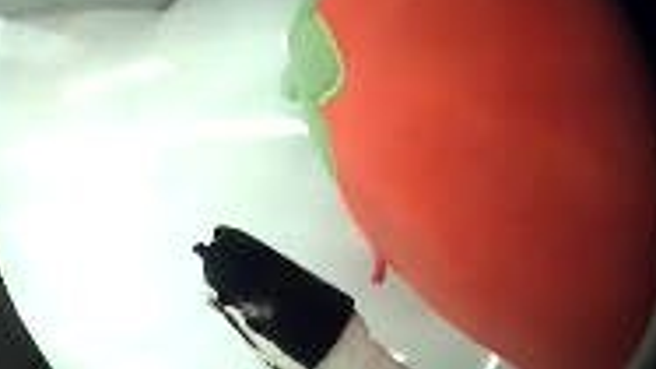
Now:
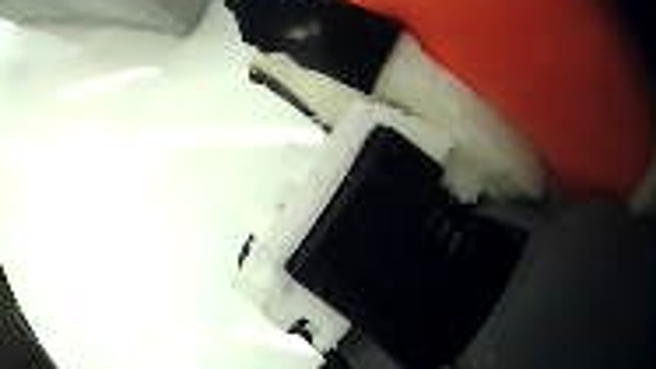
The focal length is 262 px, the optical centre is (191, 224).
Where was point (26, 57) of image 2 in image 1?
[13, 50]
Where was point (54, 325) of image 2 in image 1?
[48, 326]
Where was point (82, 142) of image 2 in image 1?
[66, 134]
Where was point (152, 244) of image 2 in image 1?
[138, 241]
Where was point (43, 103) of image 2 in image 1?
[30, 97]
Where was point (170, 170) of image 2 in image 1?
[153, 158]
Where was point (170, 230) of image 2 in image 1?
[155, 225]
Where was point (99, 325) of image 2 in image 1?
[90, 327]
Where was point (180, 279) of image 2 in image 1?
[168, 279]
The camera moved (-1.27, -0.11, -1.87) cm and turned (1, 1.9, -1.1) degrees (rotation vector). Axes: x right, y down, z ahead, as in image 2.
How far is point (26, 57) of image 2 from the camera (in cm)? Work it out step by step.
In image 1: (13, 50)
Lens distortion: too large to triangulate
Estimated depth ≈ 26.2 cm
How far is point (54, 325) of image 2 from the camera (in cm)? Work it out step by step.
In image 1: (48, 326)
Lens distortion: too large to triangulate
Estimated depth ≈ 27.9 cm
